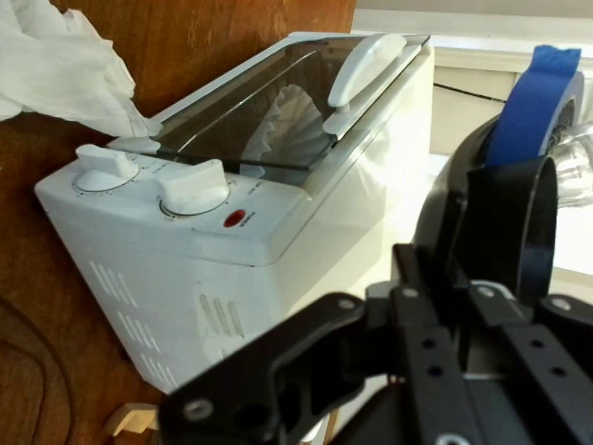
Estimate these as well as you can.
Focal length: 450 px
the knobs seen at 194,188 z distance from camera	27.4 centimetres
more remote of the point at 134,41 and the point at 38,131	the point at 134,41
real distance the knobs seen at 194,188 to the pale fluted dish seen at 291,120	11.5 centimetres
